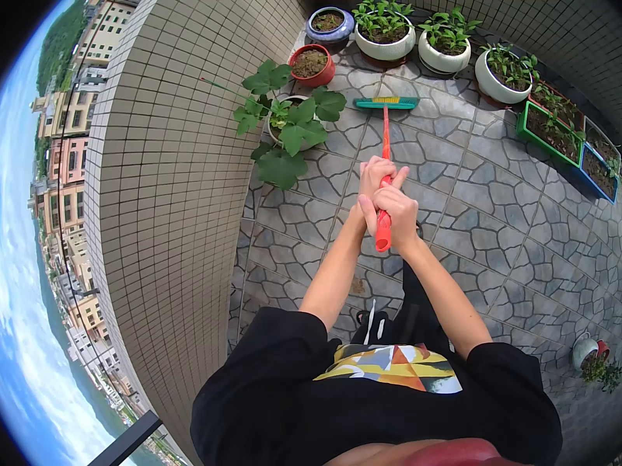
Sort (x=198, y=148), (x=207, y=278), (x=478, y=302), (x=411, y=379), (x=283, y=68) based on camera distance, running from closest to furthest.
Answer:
(x=411, y=379) < (x=283, y=68) < (x=198, y=148) < (x=478, y=302) < (x=207, y=278)

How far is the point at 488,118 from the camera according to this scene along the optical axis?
0.992 m

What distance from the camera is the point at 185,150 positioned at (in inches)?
37.56

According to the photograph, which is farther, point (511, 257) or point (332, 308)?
point (511, 257)

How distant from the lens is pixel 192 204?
3.773 ft

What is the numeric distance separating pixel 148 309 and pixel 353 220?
1.183 meters

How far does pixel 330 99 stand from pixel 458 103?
786 mm

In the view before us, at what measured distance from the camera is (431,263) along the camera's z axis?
1.236 ft

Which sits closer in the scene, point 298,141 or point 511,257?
point 298,141

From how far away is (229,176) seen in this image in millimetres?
1356

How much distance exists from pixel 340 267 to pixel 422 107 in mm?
1205

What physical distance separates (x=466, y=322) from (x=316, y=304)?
10.67 inches

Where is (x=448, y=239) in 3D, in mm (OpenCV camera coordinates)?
(789, 27, 1219)

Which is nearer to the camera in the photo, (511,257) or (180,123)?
(180,123)

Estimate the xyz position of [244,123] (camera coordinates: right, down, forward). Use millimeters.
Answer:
(-309, -493, 970)

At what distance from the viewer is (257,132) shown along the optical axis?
1427 mm

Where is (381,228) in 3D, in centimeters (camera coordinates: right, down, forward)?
(10.7, -0.7, 35.5)

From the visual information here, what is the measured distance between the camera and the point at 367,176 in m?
0.480

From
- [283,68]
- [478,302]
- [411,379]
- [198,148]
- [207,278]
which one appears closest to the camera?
[411,379]

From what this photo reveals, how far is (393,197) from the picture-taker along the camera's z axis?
1.249 ft

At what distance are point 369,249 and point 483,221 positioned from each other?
730 mm

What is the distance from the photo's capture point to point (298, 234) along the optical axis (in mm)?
1578

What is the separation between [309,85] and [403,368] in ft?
4.896
